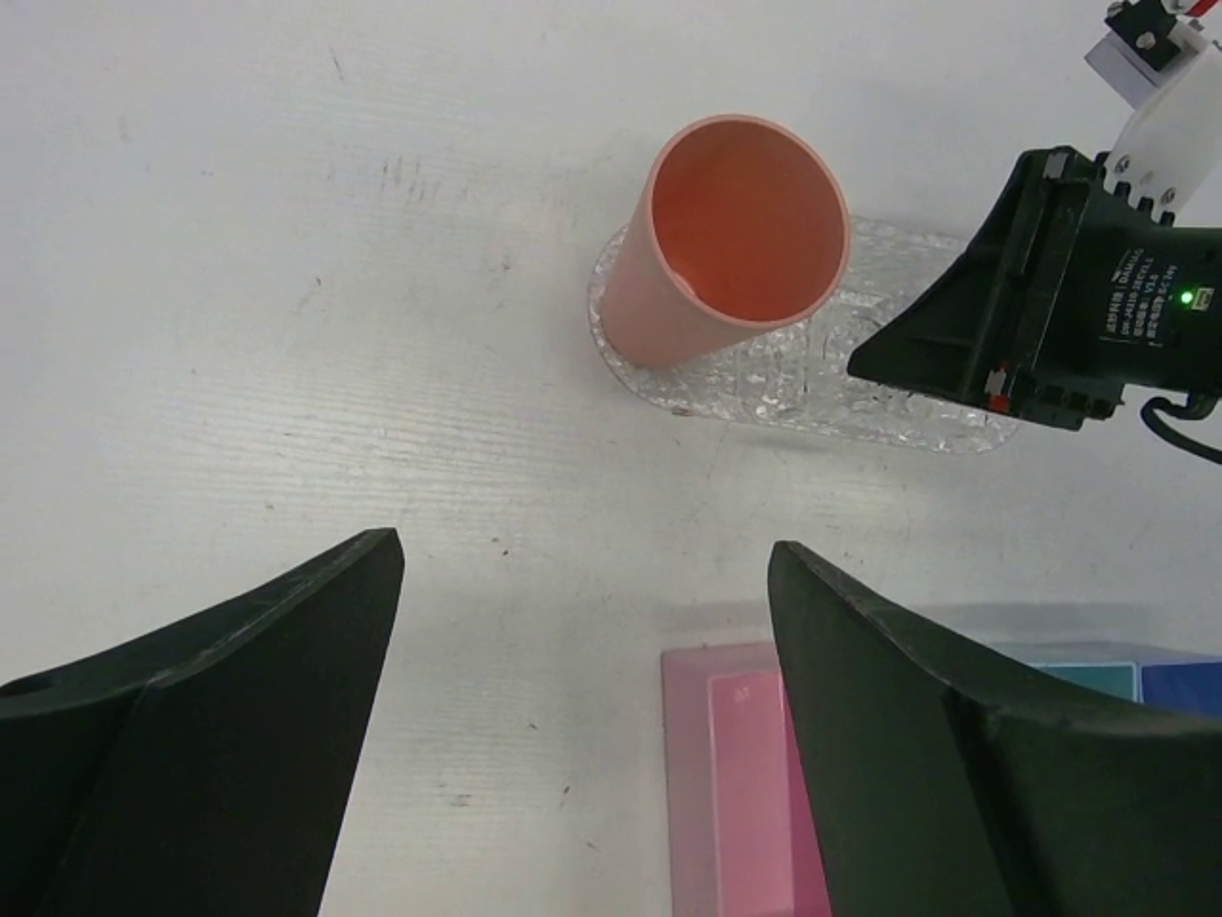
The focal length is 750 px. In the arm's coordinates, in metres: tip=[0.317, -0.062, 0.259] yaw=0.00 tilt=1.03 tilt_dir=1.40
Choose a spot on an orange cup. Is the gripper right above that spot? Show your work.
Orange cup: pixel (736, 243)
Going straight down, the gripper lands at: (476, 558)
Error right in the picture ~ 0.117 m
Error up in the picture ~ 0.154 m
Picture right, in the arm's axes = (cos(yaw), sin(yaw)) = (cos(0.00), sin(0.00)) = (1.000, 0.000)
Picture up, in the arm's axes = (-sin(yaw), cos(yaw)) = (0.000, 1.000)
Move = error right * picture right + error up * picture up = 0.117 * (1.000, 0.000) + 0.154 * (0.000, 1.000) = (0.117, 0.154) m
Goal = tip + move = (0.317, -0.062) + (0.117, 0.154) = (0.434, 0.092) m
Distance to move = sqrt(0.117**2 + 0.154**2) = 0.193 m
Lined up (within 0.02 m)? 0.193 >= 0.02, so no
